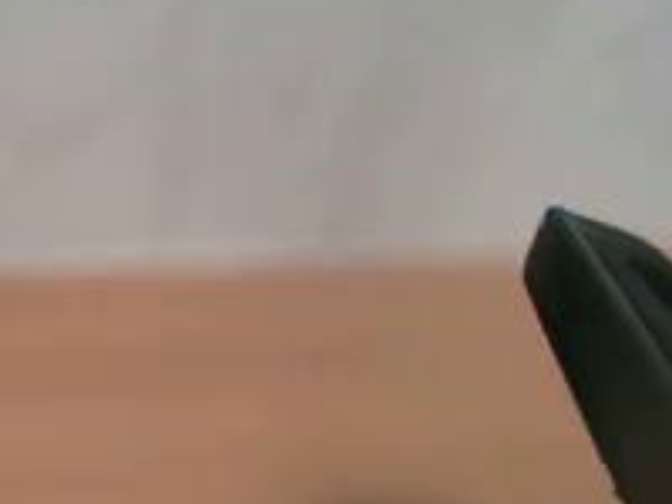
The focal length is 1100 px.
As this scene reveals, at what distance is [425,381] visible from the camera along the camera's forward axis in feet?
2.375

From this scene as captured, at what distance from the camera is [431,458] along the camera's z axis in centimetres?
66.1

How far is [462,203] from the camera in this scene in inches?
34.94

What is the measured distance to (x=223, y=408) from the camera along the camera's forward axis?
0.666 metres

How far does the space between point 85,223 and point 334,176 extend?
18.8cm

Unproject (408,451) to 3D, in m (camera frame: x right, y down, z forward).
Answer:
(0.039, 0.117, 0.663)

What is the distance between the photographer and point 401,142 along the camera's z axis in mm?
843

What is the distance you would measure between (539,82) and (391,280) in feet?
0.580

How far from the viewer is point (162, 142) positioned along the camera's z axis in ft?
2.567

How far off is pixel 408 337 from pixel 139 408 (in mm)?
202

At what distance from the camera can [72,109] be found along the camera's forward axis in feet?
2.445

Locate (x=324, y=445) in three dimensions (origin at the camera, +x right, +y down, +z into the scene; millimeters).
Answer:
(-9, 113, 654)

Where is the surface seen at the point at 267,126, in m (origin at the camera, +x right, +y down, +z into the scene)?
(-0.051, -0.090, 0.799)

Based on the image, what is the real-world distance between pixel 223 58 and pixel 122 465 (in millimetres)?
300

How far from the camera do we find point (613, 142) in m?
0.898

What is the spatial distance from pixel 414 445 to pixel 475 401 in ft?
0.210

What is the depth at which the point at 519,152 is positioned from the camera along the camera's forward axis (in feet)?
2.881
